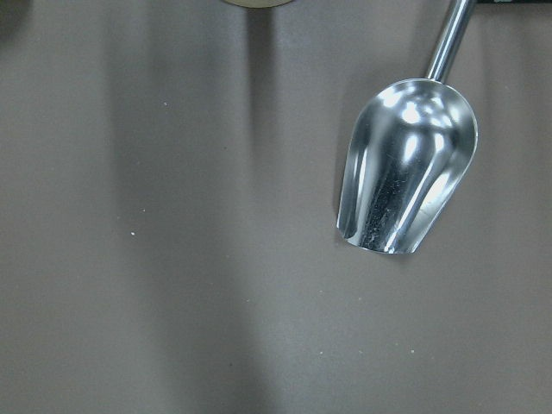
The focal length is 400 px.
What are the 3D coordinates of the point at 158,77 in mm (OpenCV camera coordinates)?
(-104, -113, 349)

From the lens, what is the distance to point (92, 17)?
1.134ft

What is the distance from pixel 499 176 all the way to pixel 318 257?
0.18 m

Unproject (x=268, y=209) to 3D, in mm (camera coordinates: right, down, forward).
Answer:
(-8, 3, 358)

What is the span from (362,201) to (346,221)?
0.072 feet

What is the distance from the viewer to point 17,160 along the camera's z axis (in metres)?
0.35

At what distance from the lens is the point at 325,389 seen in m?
0.37

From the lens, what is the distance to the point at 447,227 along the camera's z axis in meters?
0.36

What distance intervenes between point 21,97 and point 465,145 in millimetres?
379

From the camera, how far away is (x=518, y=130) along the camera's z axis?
0.35 m

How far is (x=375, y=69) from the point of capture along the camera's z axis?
35.0 centimetres

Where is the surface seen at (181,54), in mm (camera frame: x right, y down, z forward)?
(-83, -132, 348)

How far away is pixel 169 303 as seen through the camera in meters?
0.36

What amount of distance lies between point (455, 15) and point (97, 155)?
315 mm

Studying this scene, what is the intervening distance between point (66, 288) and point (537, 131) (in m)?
0.45

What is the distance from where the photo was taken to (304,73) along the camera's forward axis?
1.146 ft

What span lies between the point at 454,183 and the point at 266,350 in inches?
8.66

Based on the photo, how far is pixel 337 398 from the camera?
0.37 metres
